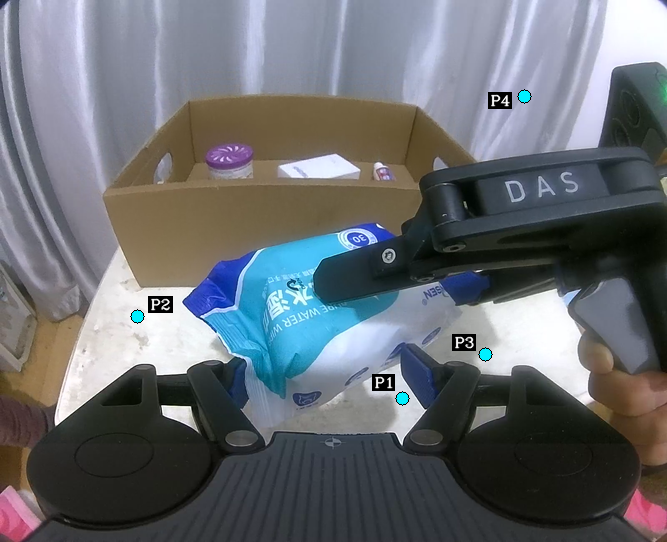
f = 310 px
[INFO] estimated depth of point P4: 410 millimeters.
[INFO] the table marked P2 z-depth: 233 millimeters.
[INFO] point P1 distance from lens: 212 millimeters.
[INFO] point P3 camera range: 251 millimeters.
